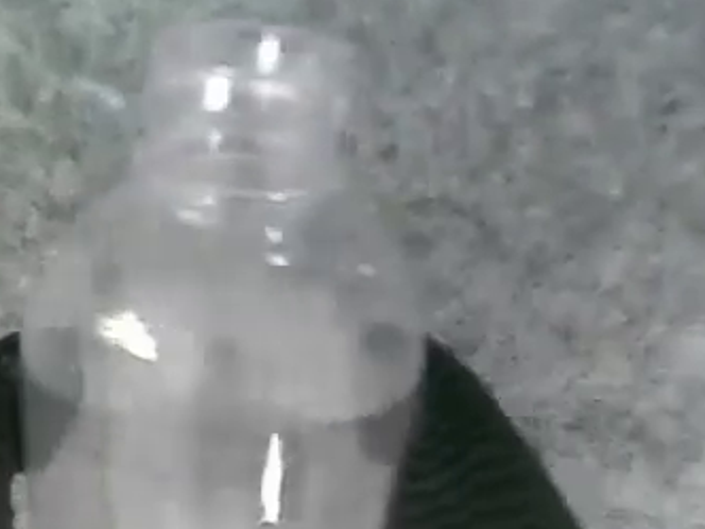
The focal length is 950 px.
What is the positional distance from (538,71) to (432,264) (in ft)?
0.093

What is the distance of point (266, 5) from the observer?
10.9 cm

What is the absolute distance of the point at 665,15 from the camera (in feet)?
0.364

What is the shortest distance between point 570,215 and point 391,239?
0.074 feet

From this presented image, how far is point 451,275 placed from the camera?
128mm

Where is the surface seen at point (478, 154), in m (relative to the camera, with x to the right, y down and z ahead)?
(0.015, -0.014, 0.119)

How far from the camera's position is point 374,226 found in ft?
0.395

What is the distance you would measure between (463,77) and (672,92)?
0.95 inches

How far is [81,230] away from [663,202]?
7.3 centimetres

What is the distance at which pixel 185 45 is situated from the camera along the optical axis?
4.32 inches

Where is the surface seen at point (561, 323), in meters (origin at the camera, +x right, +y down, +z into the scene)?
(0.028, 0.008, 0.132)

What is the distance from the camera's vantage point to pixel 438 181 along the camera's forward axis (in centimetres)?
12.1

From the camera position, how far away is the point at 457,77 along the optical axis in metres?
0.114

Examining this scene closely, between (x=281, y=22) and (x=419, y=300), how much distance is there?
1.58 inches

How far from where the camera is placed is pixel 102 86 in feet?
0.371

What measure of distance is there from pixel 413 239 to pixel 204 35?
0.037 metres

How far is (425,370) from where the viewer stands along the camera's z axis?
0.401ft

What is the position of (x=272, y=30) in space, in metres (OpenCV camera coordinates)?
(-0.009, -0.027, 0.110)
